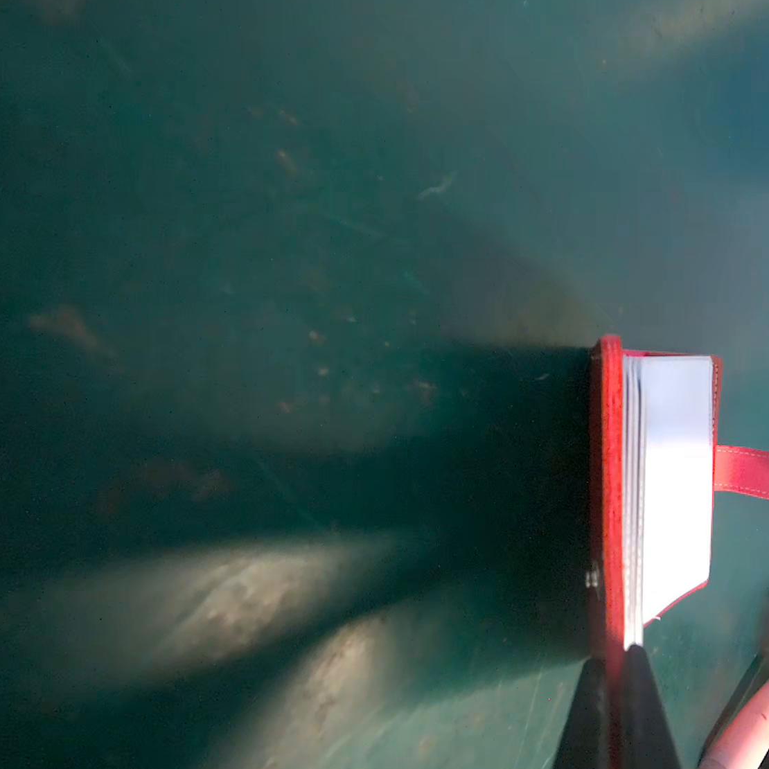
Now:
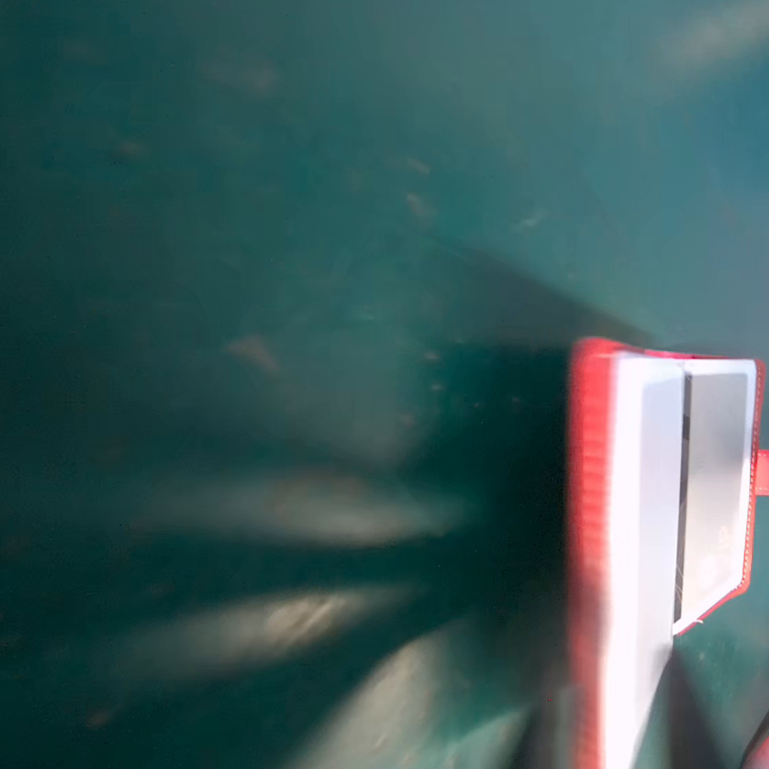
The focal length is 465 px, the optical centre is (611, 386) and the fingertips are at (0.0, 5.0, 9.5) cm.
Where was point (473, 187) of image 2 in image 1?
[362, 147]
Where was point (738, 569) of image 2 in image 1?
[701, 571]
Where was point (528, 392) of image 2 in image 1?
[441, 379]
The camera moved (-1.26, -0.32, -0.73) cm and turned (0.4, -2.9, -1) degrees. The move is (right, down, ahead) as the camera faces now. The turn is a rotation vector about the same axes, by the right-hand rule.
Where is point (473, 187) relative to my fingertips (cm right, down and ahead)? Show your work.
Same point in image 1: (362, 147)
Lens distortion: small
With the camera's turn undone = (362, 147) rotated by (-0.4, 2.9, 1) degrees = (396, 153)
Shift in x = 396 - 473 = -77 px
Pixels from centre = 396 - 611 = -215 px
Depth = (focal length * move right - pixels from centre * move ahead) / shift = (465 * (-1.26) - (-215) * (-0.73)) / (-77) = (-585.9 - 156.95) / (-77) = -742.85 / (-77) = 9.6 cm
Right of the camera: about -2.9 cm
Down from the camera: about -3.9 cm
From the fingertips = (right, down, depth) - fingertips = (-2.9, -3.9, 9.6) - (0.0, 5.0, 9.5) = (-2.9, -8.9, 0.1) cm
Would the fingertips close on that exact spot? no
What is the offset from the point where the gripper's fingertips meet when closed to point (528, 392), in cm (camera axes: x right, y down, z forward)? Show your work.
Same point in image 1: (441, 379)
Lens distortion: small
With the camera's turn undone = (441, 379) rotated by (-0.4, 2.9, 1) degrees = (467, 380)
Shift in x = 467 - 528 = -61 px
Pixels from centre = 467 - 611 = -144 px
Depth = (focal length * move right - pixels from centre * move ahead) / shift = (465 * (-1.26) - (-144) * (-0.73)) / (-61) = (-585.9 - 105.12) / (-61) = -691.02 / (-61) = 11.3 cm
Right of the camera = (x - centre x) * depth / focal length = (528 - 611) * 11.3 / 465 = -2.0 cm
Down from the camera = (y - centre y) * depth / focal length = (392 - 386) * 11.3 / 465 = 0.1 cm
From the fingertips = (right, down, depth) - fingertips = (-2.0, 0.1, 11.3) - (0.0, 5.0, 9.5) = (-2.0, -4.9, 1.8) cm
Would the fingertips close on that exact spot? no
